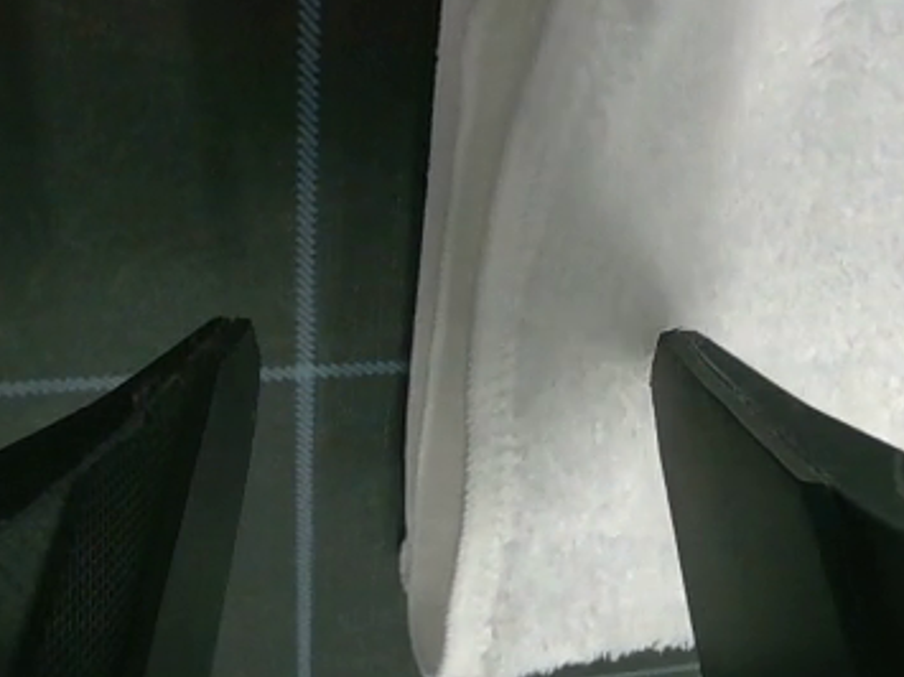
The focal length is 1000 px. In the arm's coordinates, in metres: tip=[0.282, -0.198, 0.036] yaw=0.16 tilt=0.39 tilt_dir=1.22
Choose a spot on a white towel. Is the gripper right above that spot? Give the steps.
White towel: pixel (867, 44)
Spot straight below the gripper: (438, 305)
Gap right in the image ≈ 0.068 m
Gap up in the image ≈ 0.039 m
Image right, in the arm's axes = (cos(yaw), sin(yaw)) = (cos(0.16), sin(0.16)) = (0.987, 0.159)
Image up, in the arm's axes = (-sin(yaw), cos(yaw)) = (-0.159, 0.987)
Move = gap right × image right + gap up × image up = 0.068 × (0.987, 0.159) + 0.039 × (-0.159, 0.987) = (0.061, 0.049) m
Target = tip + move = (0.282, -0.198) + (0.061, 0.049) = (0.343, -0.149) m
Distance to move = √(0.061² + 0.049²) = 0.078 m
Lined up (within 0.02 m)? 0.078 ≥ 0.02, so no
